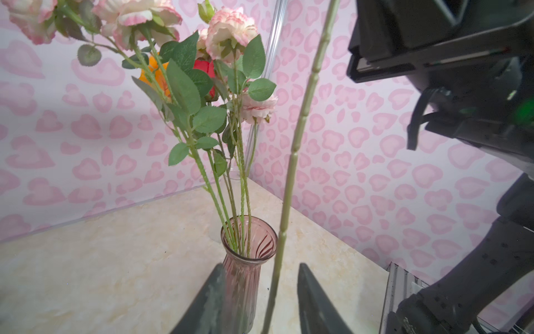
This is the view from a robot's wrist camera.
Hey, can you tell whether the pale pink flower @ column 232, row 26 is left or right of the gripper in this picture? left
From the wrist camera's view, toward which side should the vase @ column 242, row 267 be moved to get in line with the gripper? right
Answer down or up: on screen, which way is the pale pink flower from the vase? up
